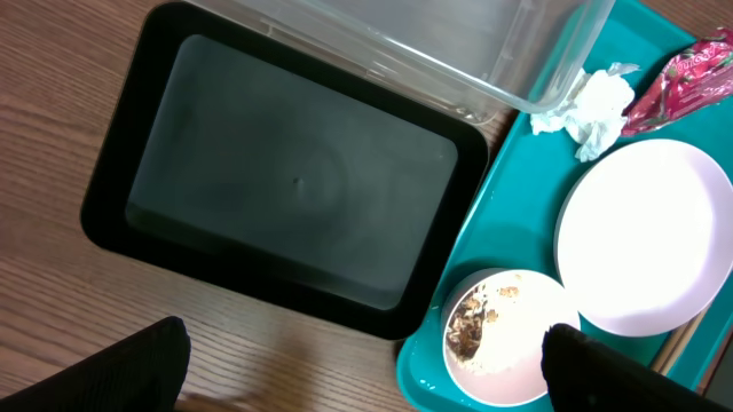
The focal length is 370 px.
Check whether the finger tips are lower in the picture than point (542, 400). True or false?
False.

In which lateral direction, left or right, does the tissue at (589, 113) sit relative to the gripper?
Right, I think.

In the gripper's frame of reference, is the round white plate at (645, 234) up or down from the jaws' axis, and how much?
Move 10.8 cm down.

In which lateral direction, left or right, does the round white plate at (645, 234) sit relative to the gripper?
Right, I think.

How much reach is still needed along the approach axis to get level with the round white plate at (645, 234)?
Approx. 24.0 cm.

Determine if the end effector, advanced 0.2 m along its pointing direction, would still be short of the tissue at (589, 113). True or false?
True

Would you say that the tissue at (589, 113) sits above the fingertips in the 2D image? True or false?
True.

